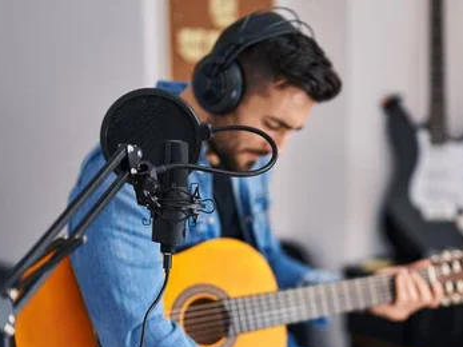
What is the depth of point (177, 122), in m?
1.10
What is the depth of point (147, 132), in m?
1.11
